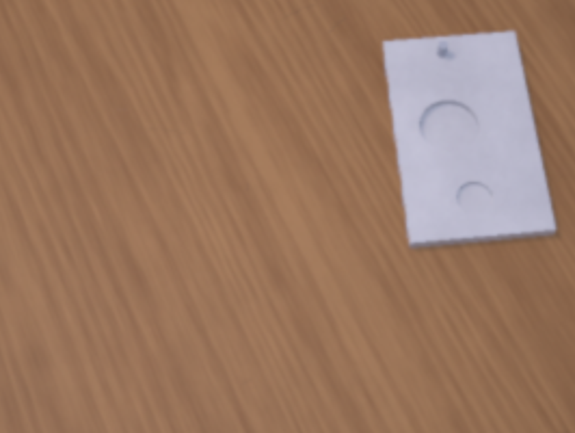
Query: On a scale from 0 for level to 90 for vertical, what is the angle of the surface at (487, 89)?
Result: 0°
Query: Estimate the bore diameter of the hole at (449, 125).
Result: 3.8 centimeters
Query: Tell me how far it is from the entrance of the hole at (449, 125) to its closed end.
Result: 0.5 centimeters
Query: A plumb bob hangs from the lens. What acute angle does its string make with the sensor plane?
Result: 66°
